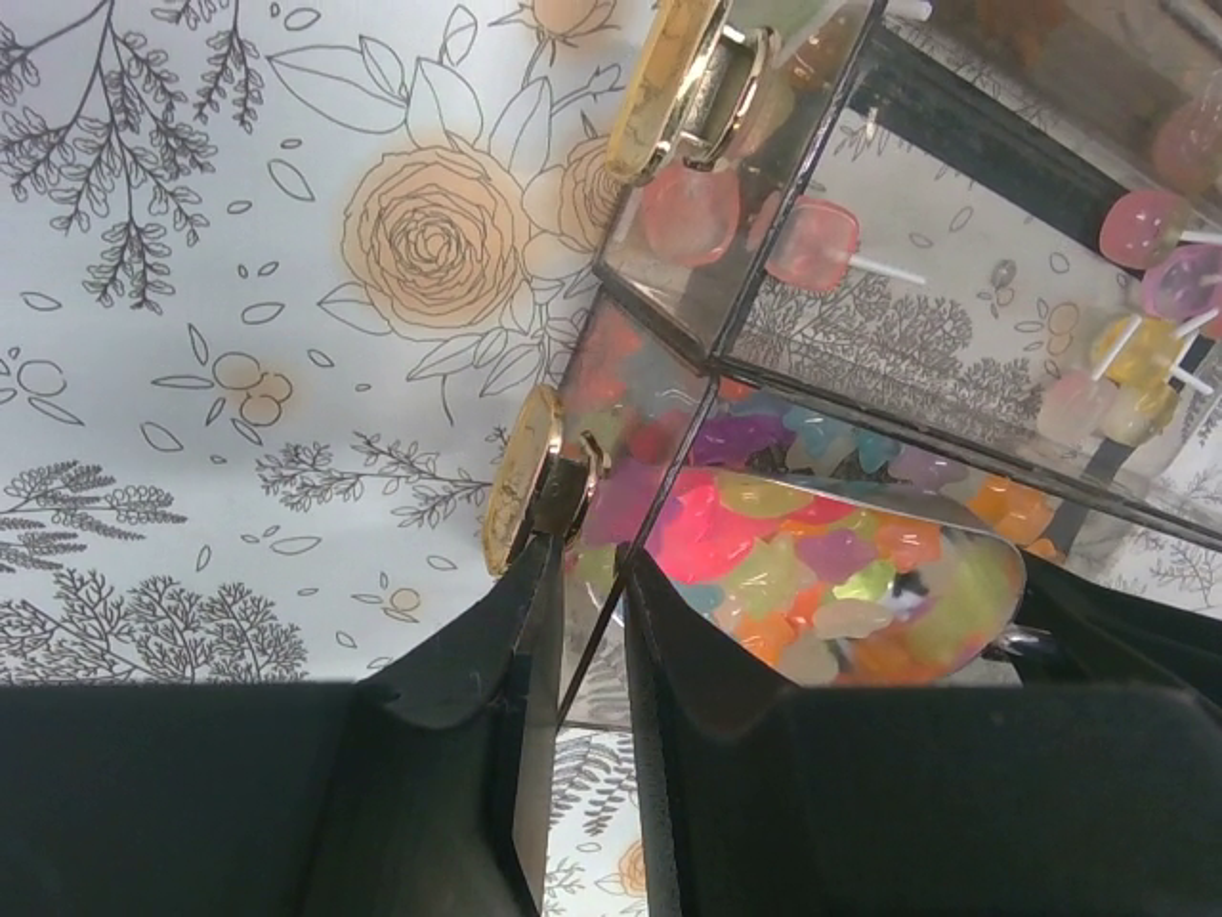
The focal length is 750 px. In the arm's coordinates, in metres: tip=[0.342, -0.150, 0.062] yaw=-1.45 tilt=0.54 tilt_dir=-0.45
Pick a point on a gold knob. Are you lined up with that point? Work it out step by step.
Gold knob: at (545, 486)
Going straight down, the gripper lands at: (589, 555)
Offset right in the image ~ -0.007 m
Offset up in the image ~ 0.013 m
Image right, in the arm's axes = (cos(yaw), sin(yaw)) = (cos(-1.45), sin(-1.45)) = (0.121, -0.993)
Image up, in the arm's axes = (-sin(yaw), cos(yaw)) = (0.993, 0.121)
Move = offset right * image right + offset up * image up = -0.007 * (0.121, -0.993) + 0.013 * (0.993, 0.121) = (0.012, 0.009) m
Target = tip + move = (0.342, -0.150) + (0.012, 0.009) = (0.354, -0.141) m
Distance to move = sqrt(0.012**2 + 0.009**2) = 0.015 m
Lined up (within 0.02 m)? 0.015 < 0.02, so yes
